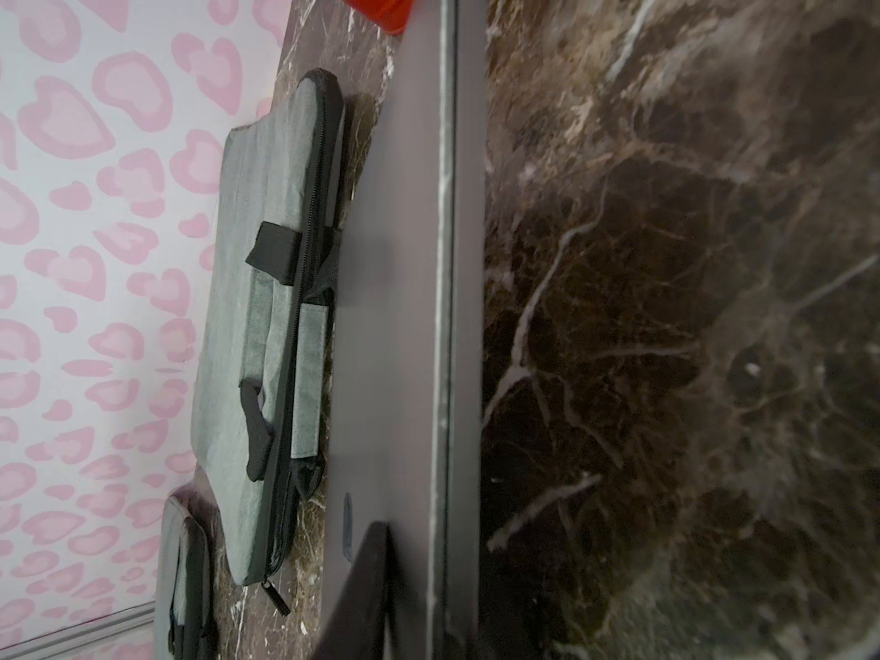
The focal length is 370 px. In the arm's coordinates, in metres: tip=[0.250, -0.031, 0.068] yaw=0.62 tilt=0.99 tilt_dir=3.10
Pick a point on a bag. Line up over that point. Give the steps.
Bag: pixel (256, 404)
Where the gripper would land: (560, 487)
Gap right in the picture ≈ -0.240 m
Gap up in the picture ≈ 0.010 m
Picture right, in the arm's axes = (cos(yaw), sin(yaw)) = (cos(0.62), sin(0.62)) = (0.814, 0.581)
Picture up, in the arm's axes = (-sin(yaw), cos(yaw)) = (-0.581, 0.814)
Move = gap right × picture right + gap up × picture up = -0.240 × (0.814, 0.581) + 0.010 × (-0.581, 0.814) = (-0.201, -0.131) m
Goal = tip + move = (0.250, -0.031) + (-0.201, -0.131) = (0.049, -0.162) m
Length of the move = √((-0.201)² + (-0.131)²) = 0.240 m
Lined up to begin with (within 0.02 m)? 0.240 ≥ 0.02, so no
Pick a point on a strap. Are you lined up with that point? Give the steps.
Strap: pixel (275, 253)
Where the gripper would land: (560, 487)
Gap right in the picture ≈ -0.199 m
Gap up in the picture ≈ 0.117 m
Picture right, in the arm's axes = (cos(yaw), sin(yaw)) = (cos(0.62), sin(0.62)) = (0.814, 0.581)
Picture up, in the arm's axes = (-sin(yaw), cos(yaw)) = (-0.581, 0.814)
Move = gap right × picture right + gap up × picture up = -0.199 × (0.814, 0.581) + 0.117 × (-0.581, 0.814) = (-0.230, -0.020) m
Goal = tip + move = (0.250, -0.031) + (-0.230, -0.020) = (0.020, -0.051) m
Length of the move = √((-0.230)² + (-0.020)²) = 0.231 m
Lined up (within 0.02 m)? 0.231 ≥ 0.02, so no
